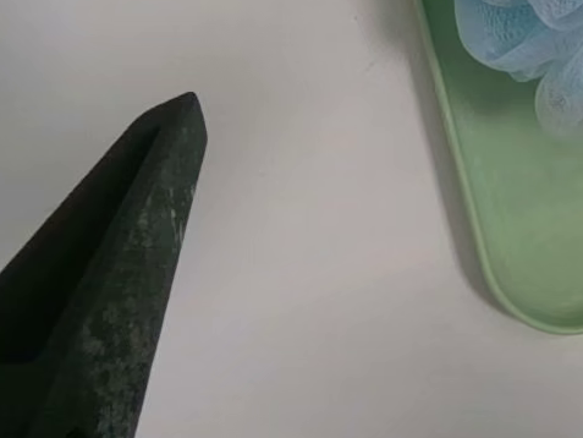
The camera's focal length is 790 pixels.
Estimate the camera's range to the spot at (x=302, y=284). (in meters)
0.308 meters
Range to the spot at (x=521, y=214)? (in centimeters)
29.8 centimeters
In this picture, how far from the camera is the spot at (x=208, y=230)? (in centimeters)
31.1 centimeters
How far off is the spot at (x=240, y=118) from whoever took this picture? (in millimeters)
309 millimeters
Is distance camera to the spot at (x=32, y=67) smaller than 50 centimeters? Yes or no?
Yes
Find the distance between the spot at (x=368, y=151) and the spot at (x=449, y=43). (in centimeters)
5.3 centimeters
